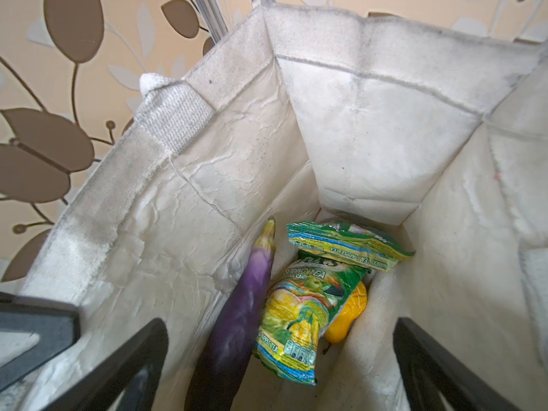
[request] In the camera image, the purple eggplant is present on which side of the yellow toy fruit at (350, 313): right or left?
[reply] Left
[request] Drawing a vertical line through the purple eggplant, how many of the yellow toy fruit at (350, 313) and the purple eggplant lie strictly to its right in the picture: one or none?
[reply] One
